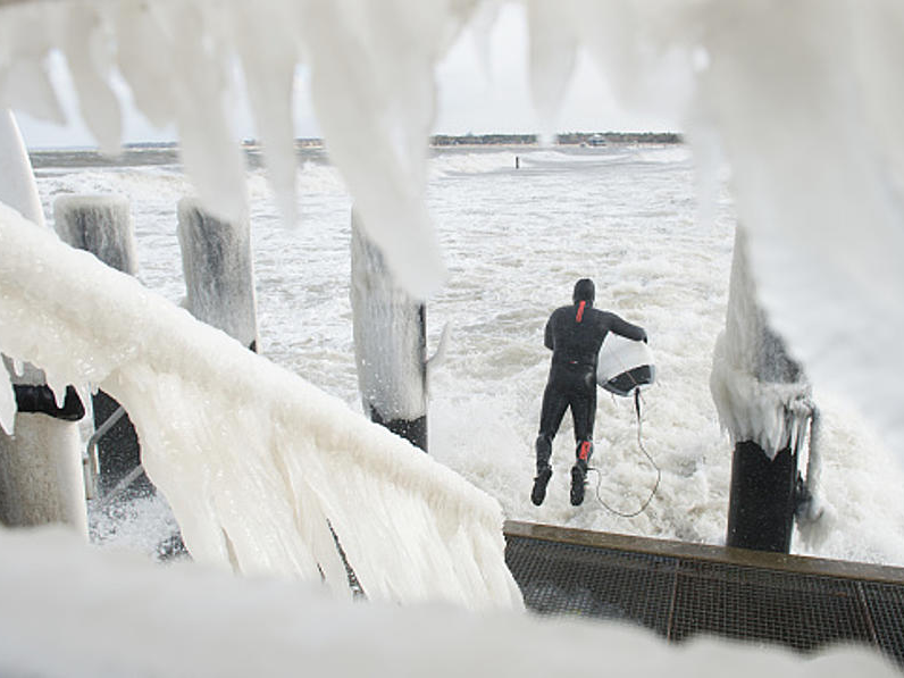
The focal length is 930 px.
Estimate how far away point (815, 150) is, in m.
1.471
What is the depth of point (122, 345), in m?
2.114
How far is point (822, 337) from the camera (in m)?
1.465
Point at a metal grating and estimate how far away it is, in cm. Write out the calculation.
Position in the image: (766, 605)
Edges: (677, 596), (865, 617)
Size in the image = √((865 − 677)² + (617 − 596)²) = 189 px
True size ≈ 95.0 cm
Depth = focal length × true size / size in the image = 930 × 95.0 / 189 = 467.5 cm
